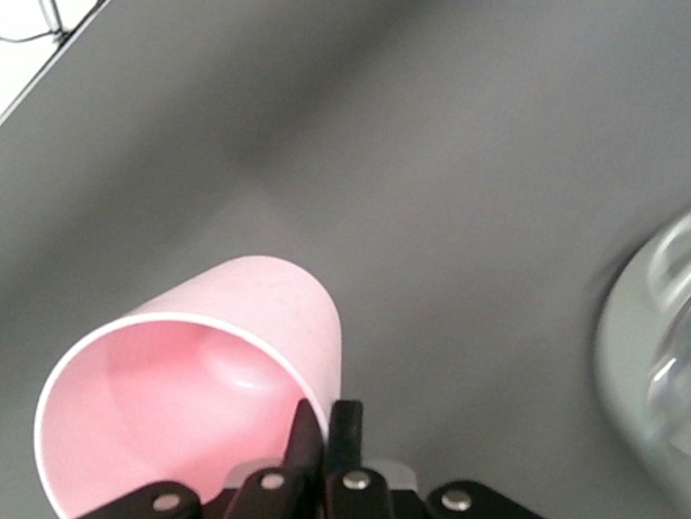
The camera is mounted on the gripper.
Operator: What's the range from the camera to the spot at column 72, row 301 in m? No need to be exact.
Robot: 0.58
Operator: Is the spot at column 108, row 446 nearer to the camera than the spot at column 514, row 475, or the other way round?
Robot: spot at column 108, row 446
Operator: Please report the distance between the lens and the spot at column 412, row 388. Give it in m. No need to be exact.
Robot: 0.56
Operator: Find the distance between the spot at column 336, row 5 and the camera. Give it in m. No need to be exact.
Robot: 0.50
